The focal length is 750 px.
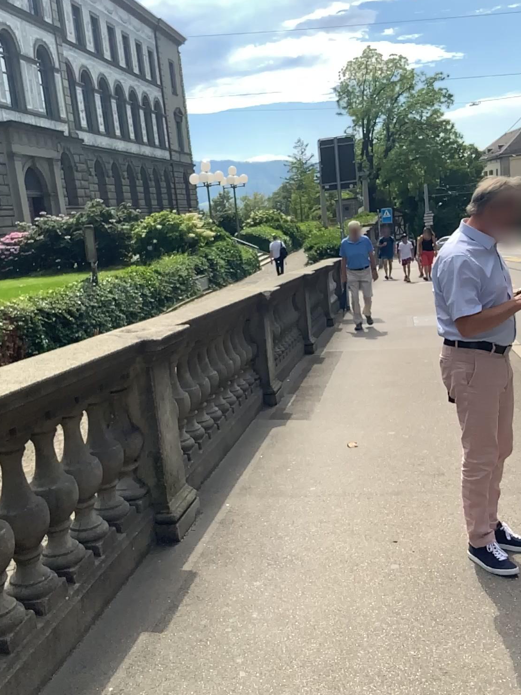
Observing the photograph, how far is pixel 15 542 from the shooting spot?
256 centimetres

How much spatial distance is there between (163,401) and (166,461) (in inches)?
12.1

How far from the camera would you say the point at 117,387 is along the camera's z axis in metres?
3.47

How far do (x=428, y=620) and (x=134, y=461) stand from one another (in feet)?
5.01

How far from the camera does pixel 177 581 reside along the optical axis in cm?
329

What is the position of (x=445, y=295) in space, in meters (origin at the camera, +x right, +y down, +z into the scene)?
(0.77, -0.22, 3.16)

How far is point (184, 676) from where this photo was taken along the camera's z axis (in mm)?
2548

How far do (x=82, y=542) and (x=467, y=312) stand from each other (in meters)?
1.85

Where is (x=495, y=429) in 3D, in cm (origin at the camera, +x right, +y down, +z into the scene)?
(100, 35, 323)

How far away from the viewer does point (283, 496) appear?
4291 millimetres

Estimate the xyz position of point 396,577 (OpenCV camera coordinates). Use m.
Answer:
(0.58, 0.99, 3.21)

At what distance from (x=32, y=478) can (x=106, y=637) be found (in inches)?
26.3

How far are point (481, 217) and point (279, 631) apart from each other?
1.83m

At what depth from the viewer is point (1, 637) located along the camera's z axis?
2351 millimetres

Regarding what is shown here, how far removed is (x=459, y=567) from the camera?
3.27 meters

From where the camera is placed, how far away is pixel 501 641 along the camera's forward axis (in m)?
2.68

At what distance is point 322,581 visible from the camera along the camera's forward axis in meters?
3.22
